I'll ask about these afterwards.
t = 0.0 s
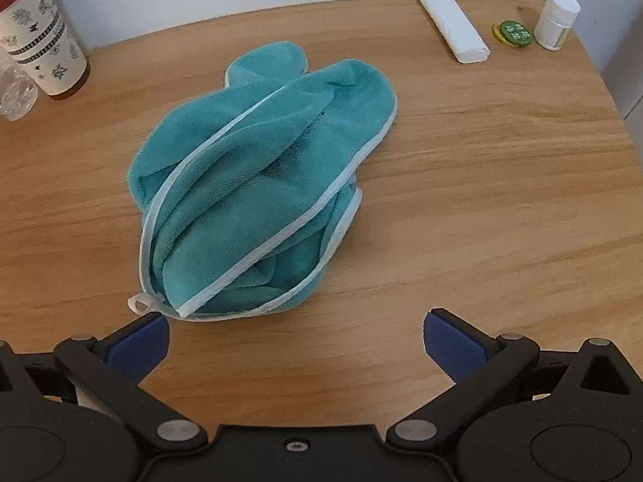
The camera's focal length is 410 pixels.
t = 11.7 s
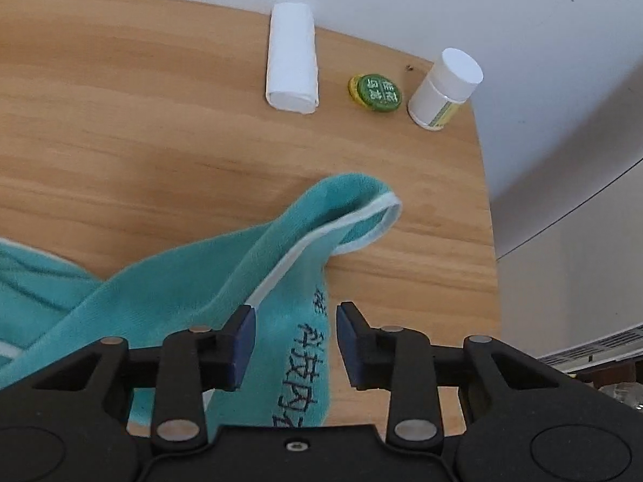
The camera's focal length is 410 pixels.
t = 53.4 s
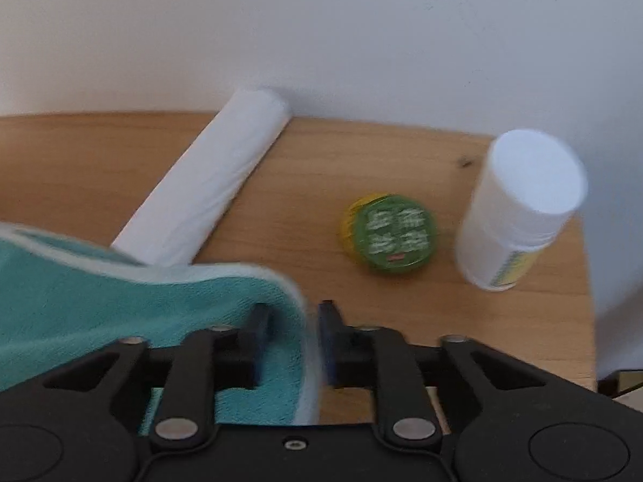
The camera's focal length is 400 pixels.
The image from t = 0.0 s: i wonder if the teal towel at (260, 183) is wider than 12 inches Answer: no
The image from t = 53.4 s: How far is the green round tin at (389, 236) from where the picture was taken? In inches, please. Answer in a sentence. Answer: I'd say 7.1 inches.
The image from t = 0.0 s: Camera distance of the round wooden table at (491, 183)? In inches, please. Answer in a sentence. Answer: The round wooden table at (491, 183) sits about 13.0 inches away.
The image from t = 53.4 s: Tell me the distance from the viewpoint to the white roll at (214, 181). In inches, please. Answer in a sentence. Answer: The depth is 8.3 inches.
